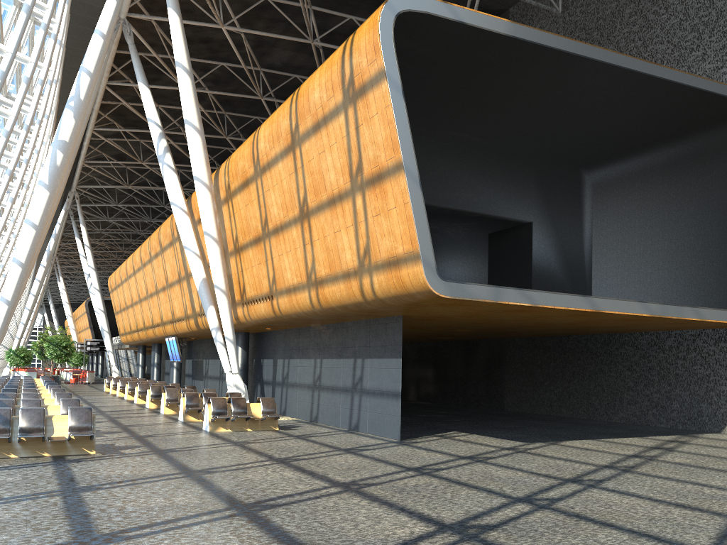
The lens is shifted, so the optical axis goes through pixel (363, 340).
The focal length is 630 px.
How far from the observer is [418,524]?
22.9ft

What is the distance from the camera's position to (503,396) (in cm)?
2758

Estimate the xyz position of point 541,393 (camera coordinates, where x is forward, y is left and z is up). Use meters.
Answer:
(25.54, -7.26, -2.17)

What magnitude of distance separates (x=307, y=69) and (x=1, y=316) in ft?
74.7

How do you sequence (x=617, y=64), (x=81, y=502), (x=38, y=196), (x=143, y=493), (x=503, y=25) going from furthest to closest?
(x=38, y=196)
(x=617, y=64)
(x=503, y=25)
(x=143, y=493)
(x=81, y=502)

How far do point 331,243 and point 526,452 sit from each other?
6.23m

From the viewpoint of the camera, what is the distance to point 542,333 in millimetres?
21531

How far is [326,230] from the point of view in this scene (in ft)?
46.0

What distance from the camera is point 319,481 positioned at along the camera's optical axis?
31.2ft

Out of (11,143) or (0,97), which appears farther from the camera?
(11,143)

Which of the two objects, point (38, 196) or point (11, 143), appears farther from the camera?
point (38, 196)

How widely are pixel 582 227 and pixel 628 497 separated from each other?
14431mm

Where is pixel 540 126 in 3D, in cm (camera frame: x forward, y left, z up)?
(1738, -492, 594)

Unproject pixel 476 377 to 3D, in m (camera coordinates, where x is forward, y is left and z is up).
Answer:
(29.28, -5.26, -1.75)

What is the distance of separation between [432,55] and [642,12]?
13493mm

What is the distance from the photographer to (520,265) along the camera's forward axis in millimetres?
20735

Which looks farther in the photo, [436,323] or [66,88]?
[66,88]

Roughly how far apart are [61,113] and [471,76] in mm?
25068

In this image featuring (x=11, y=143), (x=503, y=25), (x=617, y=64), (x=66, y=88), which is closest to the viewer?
(x=503, y=25)

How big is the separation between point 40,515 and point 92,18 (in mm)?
21428

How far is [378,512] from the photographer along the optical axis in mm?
7537

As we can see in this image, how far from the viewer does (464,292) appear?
11.6 m

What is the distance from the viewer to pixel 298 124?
1413cm
